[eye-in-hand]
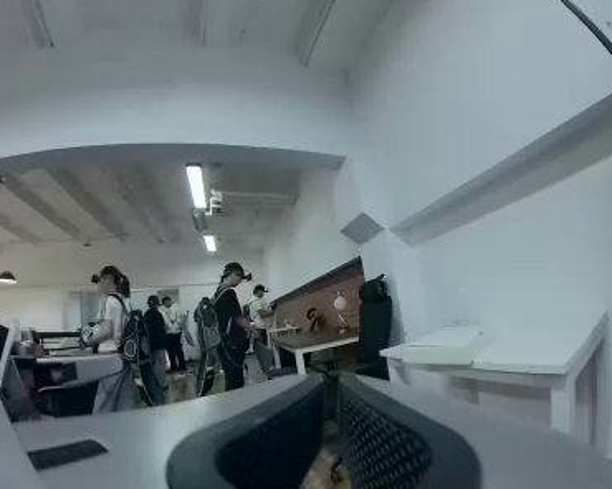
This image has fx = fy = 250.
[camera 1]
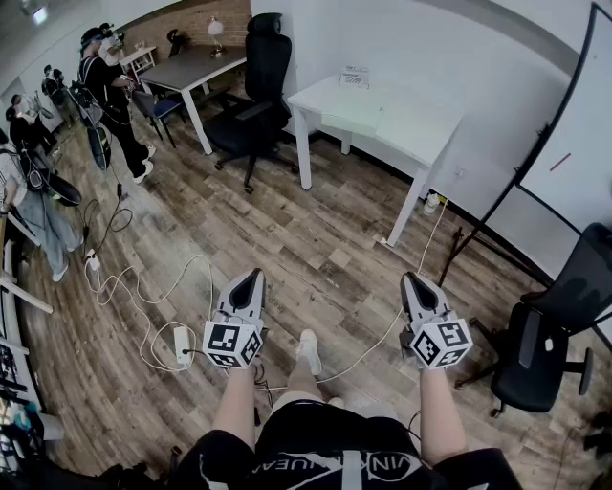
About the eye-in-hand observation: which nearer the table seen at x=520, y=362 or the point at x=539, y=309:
The table seen at x=520, y=362.
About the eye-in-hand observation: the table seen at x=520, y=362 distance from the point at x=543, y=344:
192 mm.
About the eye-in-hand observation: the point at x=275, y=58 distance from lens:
2064 mm.
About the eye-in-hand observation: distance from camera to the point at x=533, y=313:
868 mm.
